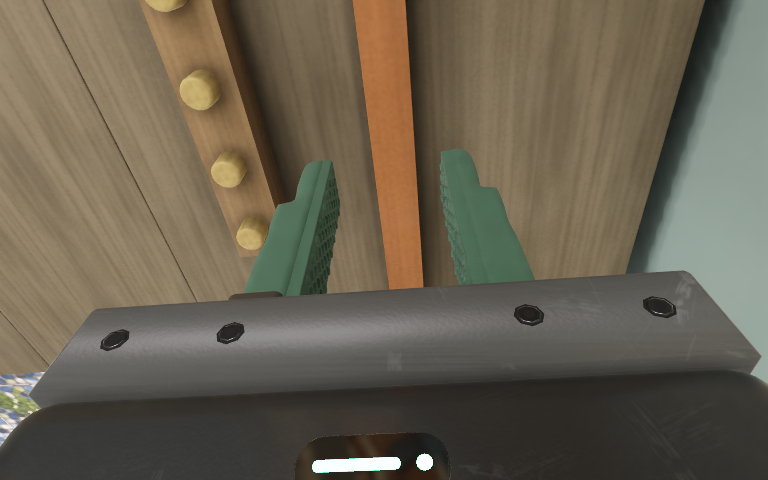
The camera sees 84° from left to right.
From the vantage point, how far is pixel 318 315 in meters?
0.075

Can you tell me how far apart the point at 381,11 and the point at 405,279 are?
0.498 feet

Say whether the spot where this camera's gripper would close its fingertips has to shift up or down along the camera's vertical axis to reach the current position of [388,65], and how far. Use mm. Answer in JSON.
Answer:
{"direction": "up", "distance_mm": 56}

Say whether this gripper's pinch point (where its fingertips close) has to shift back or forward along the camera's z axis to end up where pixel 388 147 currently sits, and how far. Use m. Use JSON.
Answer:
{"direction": "forward", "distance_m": 0.057}

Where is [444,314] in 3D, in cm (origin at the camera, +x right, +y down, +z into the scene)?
(1.0, 1.3, 7.3)

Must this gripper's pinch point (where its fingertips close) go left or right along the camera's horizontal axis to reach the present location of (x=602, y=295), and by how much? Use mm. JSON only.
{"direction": "right", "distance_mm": 35}

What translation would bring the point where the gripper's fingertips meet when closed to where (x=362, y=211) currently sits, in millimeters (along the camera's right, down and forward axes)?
(-15, 6, 101)

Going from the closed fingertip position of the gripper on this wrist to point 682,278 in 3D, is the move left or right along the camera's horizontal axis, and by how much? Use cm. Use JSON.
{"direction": "right", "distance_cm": 5.0}

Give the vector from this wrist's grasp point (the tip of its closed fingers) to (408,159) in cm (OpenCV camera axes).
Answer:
(1.1, -1.9, 6.1)

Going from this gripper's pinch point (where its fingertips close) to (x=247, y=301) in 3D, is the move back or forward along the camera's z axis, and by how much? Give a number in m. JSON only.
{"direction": "back", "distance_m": 0.082}

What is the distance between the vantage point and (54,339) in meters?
0.337

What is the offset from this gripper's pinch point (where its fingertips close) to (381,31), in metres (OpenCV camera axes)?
(-0.003, -0.068, 0.025)

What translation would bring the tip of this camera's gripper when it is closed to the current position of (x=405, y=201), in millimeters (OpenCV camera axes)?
(10, 2, 76)

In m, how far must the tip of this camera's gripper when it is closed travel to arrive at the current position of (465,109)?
0.088

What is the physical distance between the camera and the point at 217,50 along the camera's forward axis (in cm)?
19.0

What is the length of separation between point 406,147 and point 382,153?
0.042 feet

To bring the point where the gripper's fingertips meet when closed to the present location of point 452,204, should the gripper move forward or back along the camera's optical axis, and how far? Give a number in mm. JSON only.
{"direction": "back", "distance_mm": 35}

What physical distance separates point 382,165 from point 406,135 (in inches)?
0.81

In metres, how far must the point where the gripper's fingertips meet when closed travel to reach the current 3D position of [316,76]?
0.087

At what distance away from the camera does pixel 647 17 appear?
0.652ft
